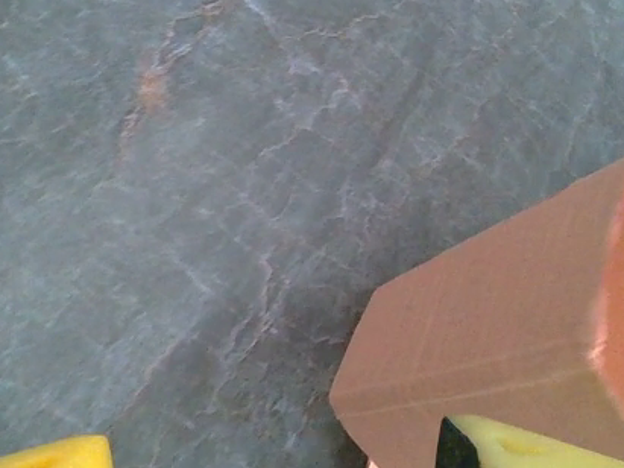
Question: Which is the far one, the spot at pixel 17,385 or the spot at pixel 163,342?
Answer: spot at pixel 163,342

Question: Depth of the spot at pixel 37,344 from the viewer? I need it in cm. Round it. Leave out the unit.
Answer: 16

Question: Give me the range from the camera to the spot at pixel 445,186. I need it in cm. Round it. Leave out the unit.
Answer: 27

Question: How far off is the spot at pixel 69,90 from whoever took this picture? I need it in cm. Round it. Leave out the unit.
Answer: 19

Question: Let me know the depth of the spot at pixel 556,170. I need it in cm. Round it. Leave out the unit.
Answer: 31

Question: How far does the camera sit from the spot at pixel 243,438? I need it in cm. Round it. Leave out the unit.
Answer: 19

